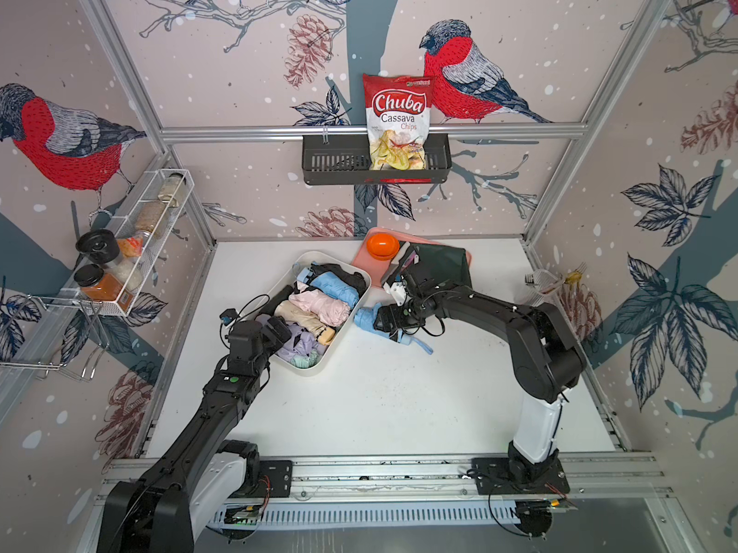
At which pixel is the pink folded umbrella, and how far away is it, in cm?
(333, 312), 90.2 cm
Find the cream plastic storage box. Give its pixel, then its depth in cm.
(310, 256), 108.3 cm
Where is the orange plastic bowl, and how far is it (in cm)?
(380, 246), 115.1 cm
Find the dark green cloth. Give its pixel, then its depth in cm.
(448, 267), 113.3 cm
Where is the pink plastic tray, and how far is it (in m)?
(371, 267), 1.152 m
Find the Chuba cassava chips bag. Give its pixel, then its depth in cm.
(399, 108), 82.9 cm
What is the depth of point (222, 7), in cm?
75.2
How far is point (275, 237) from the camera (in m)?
1.272
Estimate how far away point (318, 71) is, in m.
0.857
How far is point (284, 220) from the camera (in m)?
1.229
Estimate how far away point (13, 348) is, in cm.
56.8
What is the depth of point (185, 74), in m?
0.848
